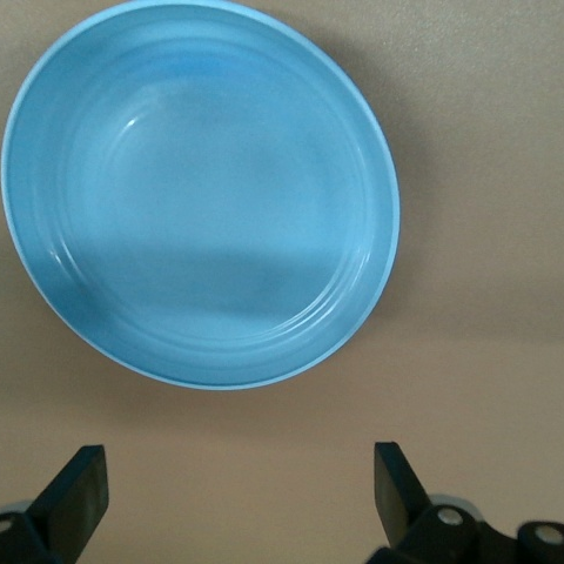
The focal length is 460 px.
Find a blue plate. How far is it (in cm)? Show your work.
Pixel: (202, 205)
Endpoints: (2, 194), (397, 194)
Apparent size = 397 - 2 = 395 px
Physical size ≈ 19.2 cm
Distance = focal length * physical size / apparent size = 460 * 19.2 / 395 = 22.4 cm
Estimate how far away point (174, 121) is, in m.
0.222
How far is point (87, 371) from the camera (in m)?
0.304
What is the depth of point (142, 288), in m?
0.263
